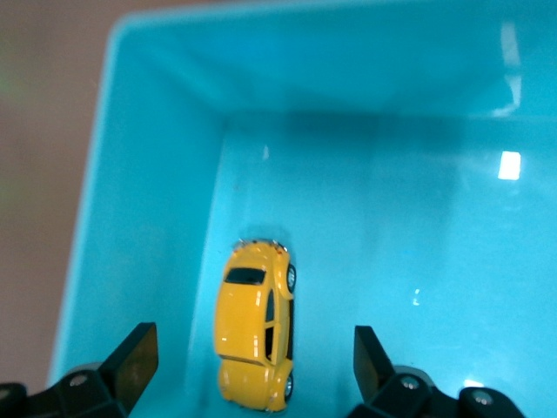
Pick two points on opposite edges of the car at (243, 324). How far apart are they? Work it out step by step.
Physical size ≈ 5.0 cm
Endpoints: (214, 324), (292, 326)
Apparent size = √((292 − 214)² + (326 − 324)²) = 78 px
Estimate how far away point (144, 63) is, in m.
0.18
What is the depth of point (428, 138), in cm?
19.8
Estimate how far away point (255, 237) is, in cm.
23.6
